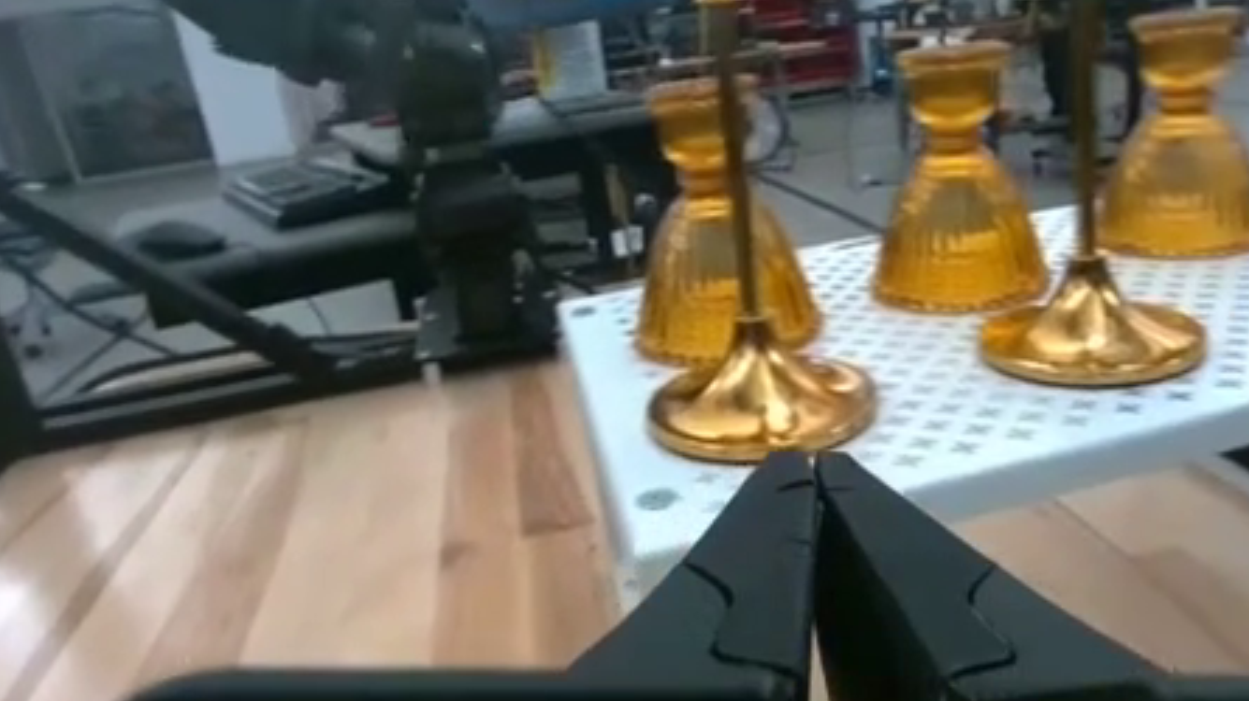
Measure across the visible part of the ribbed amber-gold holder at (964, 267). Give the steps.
Real size ~ 10.0 cm
Opposite edges: (959, 46), (959, 309)
Size in the image = 309 - 46 = 263 px
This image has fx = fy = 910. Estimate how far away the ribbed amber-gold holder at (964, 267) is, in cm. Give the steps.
Distance = focal length * real size / size in the image = 910 * 10.0 / 263 = 34.6 cm
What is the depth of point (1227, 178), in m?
0.365
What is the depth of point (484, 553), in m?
0.475
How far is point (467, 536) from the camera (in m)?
0.496
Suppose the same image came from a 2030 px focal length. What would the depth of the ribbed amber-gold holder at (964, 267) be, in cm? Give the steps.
Distance = focal length * real size / size in the image = 2030 * 10.0 / 263 = 77.2 cm
